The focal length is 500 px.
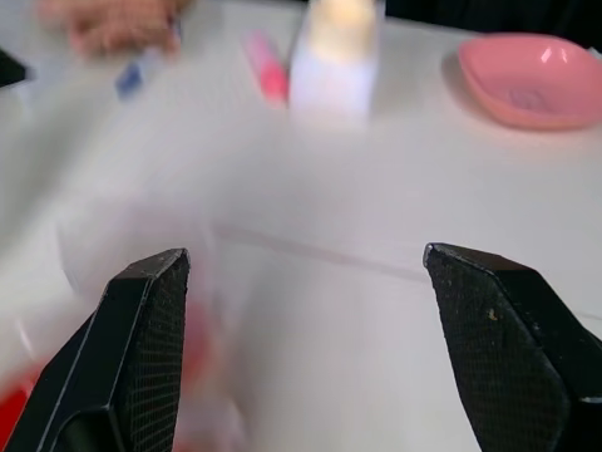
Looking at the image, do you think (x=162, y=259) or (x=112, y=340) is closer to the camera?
(x=112, y=340)

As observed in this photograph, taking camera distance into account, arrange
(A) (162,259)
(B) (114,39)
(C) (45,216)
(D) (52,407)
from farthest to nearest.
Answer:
(B) (114,39), (C) (45,216), (A) (162,259), (D) (52,407)

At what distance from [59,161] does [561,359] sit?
1.398 ft

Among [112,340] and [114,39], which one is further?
[114,39]

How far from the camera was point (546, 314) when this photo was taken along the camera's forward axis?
0.232 feet

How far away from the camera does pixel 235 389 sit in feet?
0.919

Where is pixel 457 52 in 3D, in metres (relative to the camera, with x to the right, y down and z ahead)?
(0.184, -0.205, 0.619)

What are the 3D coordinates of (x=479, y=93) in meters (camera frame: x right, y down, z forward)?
(0.172, -0.128, 0.505)

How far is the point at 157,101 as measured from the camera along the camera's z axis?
1.602ft

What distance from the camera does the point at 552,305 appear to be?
2.86 inches

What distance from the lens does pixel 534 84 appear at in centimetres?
55.2

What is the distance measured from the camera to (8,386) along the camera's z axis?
0.646 ft

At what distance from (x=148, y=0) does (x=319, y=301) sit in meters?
0.391

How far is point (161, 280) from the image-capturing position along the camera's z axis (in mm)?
78

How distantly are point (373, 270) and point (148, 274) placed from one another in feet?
0.965

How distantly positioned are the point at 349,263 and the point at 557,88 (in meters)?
0.339

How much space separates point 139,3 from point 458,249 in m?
0.528

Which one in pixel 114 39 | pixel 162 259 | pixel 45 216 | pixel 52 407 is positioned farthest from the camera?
pixel 114 39

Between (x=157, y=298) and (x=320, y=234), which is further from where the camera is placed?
(x=320, y=234)

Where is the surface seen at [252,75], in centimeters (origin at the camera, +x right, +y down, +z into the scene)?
(-5.2, -16.0, 53.9)

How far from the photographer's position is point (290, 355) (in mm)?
302

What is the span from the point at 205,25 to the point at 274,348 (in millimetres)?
449

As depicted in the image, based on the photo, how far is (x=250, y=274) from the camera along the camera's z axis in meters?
0.346
